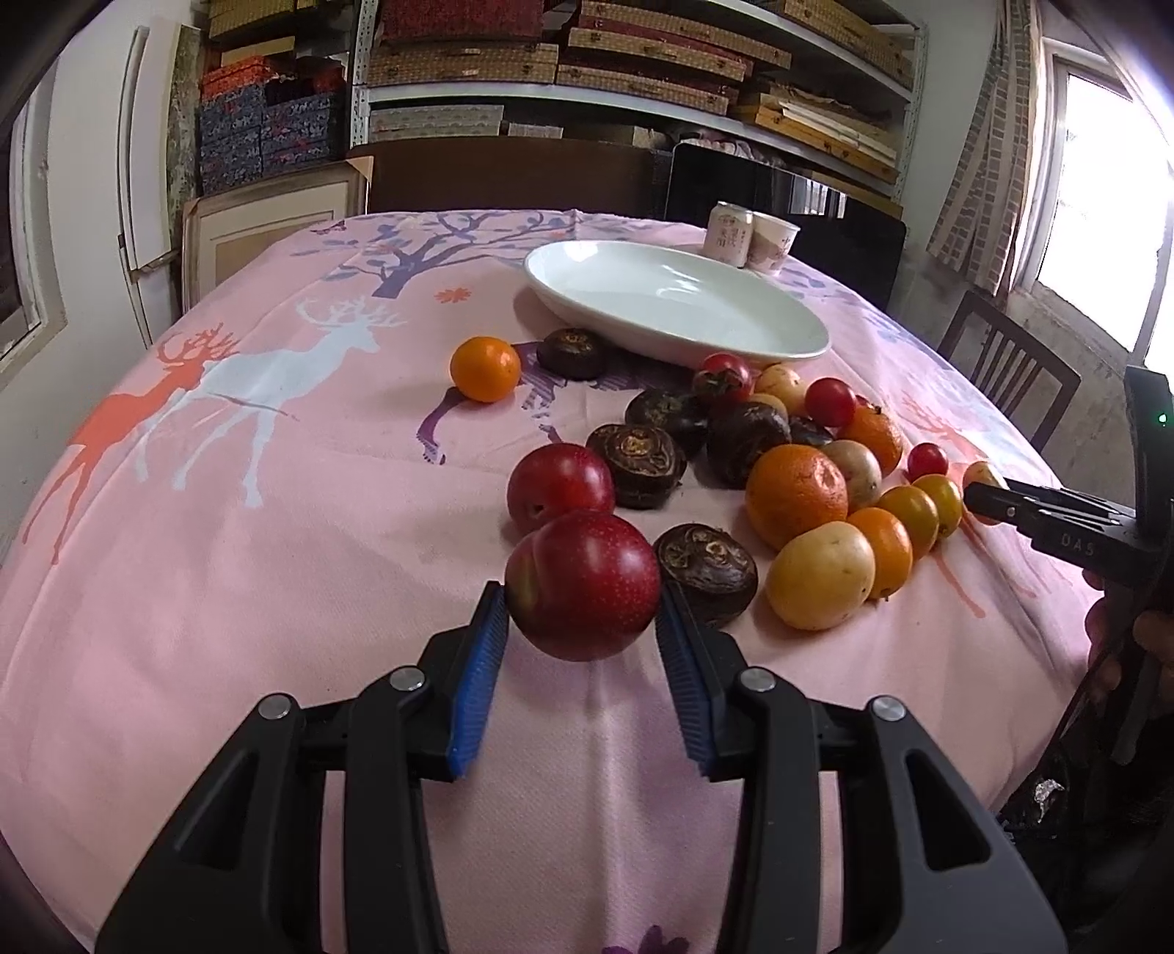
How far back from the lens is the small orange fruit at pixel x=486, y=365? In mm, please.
Depth: 221 millimeters.
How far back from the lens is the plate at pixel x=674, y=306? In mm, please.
Depth: 371 millimeters.
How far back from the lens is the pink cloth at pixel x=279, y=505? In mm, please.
Depth: 158 millimeters.
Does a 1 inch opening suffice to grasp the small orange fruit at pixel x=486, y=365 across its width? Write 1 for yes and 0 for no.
0
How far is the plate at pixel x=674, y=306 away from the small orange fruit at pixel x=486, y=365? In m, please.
Approximately 0.222 meters.
